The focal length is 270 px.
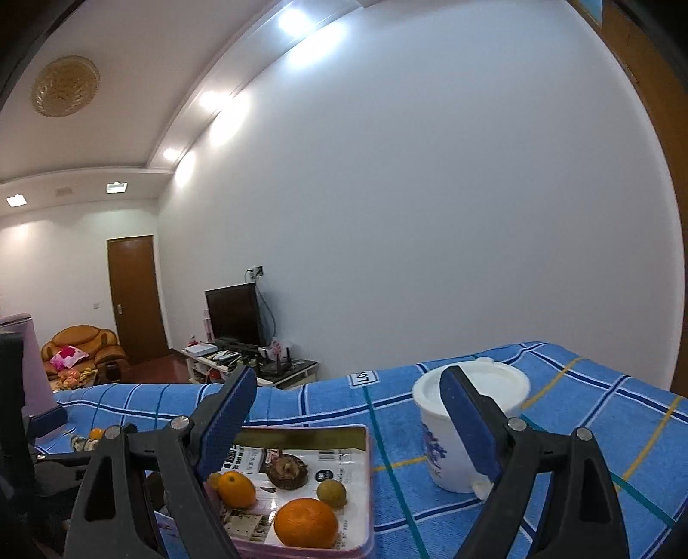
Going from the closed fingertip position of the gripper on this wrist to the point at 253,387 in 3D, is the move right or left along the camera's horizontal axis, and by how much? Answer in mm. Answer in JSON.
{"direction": "left", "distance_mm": 40}

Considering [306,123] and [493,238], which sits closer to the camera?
[493,238]

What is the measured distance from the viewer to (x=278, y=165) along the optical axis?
5.260 ft

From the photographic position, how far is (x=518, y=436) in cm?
6.0

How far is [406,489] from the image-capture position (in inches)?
7.62

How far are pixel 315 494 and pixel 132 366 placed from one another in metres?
4.489

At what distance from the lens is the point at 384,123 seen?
1125 millimetres

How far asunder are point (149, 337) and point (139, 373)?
801 mm

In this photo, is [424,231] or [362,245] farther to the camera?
[362,245]

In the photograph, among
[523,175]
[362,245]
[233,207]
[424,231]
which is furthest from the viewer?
[233,207]

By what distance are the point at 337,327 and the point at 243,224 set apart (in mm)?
1134

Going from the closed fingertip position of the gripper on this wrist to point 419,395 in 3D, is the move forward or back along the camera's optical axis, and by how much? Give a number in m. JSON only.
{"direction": "forward", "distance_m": 0.069}

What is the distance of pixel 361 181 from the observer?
126.2 cm

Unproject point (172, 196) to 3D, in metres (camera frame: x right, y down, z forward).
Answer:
(-2.471, -1.426, 2.951)

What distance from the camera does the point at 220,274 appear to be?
221.4 centimetres

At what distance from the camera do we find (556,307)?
2.679ft

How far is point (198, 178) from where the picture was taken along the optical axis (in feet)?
7.811

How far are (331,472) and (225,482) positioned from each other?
108 millimetres

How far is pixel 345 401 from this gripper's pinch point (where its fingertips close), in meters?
0.191

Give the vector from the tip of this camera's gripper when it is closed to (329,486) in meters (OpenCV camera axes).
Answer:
(-0.016, 0.124, 0.052)

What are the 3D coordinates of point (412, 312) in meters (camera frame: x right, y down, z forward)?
(0.304, 0.074, 1.210)

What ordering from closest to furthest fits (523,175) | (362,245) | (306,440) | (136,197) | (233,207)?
(306,440), (523,175), (362,245), (233,207), (136,197)

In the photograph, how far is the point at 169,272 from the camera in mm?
3215

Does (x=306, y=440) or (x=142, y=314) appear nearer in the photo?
(x=306, y=440)

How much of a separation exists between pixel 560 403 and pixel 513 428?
0.754 feet

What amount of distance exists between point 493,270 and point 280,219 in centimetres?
130.7

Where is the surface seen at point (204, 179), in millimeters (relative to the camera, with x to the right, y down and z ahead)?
(-1490, -1230, 2283)
